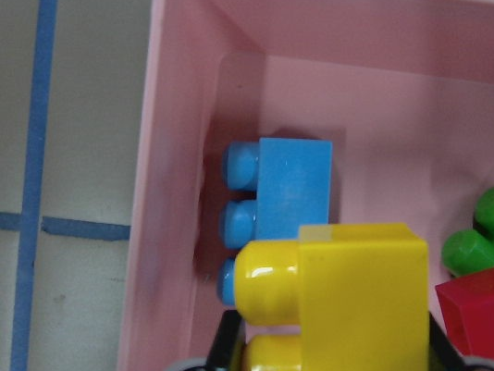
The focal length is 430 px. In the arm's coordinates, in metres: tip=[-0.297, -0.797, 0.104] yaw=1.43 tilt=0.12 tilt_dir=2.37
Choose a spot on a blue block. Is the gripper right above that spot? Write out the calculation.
Blue block: at (287, 171)
Spot straight below the gripper: (331, 327)
Offset right in the picture ≈ -0.013 m
Offset up in the picture ≈ 0.058 m
Picture right, in the arm's axes = (cos(yaw), sin(yaw)) = (cos(1.43), sin(1.43)) = (0.140, 0.990)
Picture up, in the arm's axes = (-sin(yaw), cos(yaw)) = (-0.990, 0.140)
Move = offset right × picture right + offset up × picture up = -0.013 × (0.140, 0.990) + 0.058 × (-0.990, 0.140) = (-0.059, -0.005) m
Target = tip + move = (-0.297, -0.797) + (-0.059, -0.005) = (-0.356, -0.802) m
Distance to move = √((-0.059)² + (-0.005)²) = 0.059 m
Lined up (within 0.02 m)? 0.059 ≥ 0.02, so no
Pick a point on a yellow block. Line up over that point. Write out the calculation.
Yellow block: at (350, 282)
Spot straight below the gripper: (331, 327)
Offset right in the picture ≈ 0.001 m
Offset up in the picture ≈ 0.026 m
Picture right, in the arm's axes = (cos(yaw), sin(yaw)) = (cos(1.43), sin(1.43)) = (0.140, 0.990)
Picture up, in the arm's axes = (-sin(yaw), cos(yaw)) = (-0.990, 0.140)
Move = offset right × picture right + offset up × picture up = 0.001 × (0.140, 0.990) + 0.026 × (-0.990, 0.140) = (-0.026, 0.005) m
Target = tip + move = (-0.297, -0.797) + (-0.026, 0.005) = (-0.323, -0.792) m
Distance to move = √((-0.026)² + 0.005²) = 0.026 m
Lined up to begin with (within 0.02 m)? 0.026 ≥ 0.02, so no
